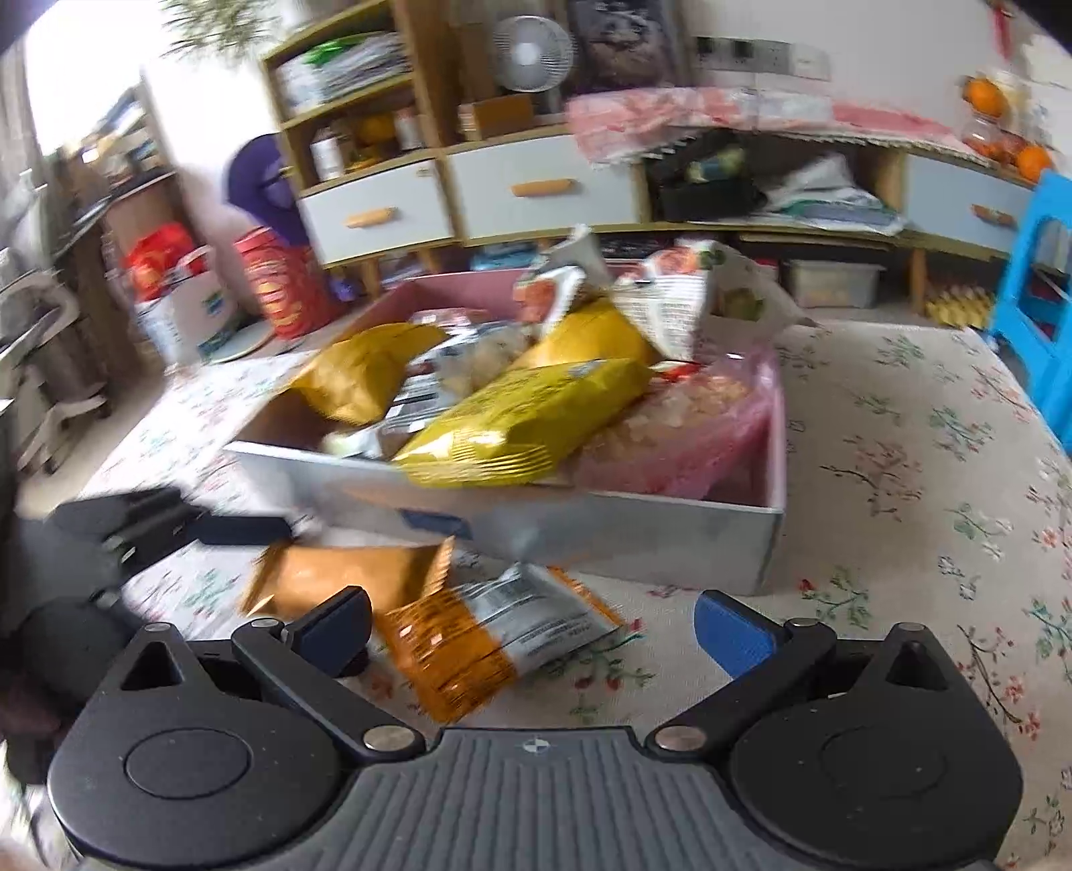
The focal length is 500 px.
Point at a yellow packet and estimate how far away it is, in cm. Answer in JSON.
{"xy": [530, 419], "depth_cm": 14.2}
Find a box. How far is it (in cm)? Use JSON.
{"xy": [821, 283], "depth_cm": 87.3}
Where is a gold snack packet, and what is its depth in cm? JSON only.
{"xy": [295, 579], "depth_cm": 19.8}
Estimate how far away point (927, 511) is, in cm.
17.1
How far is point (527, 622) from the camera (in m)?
0.152
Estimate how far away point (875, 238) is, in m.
0.718
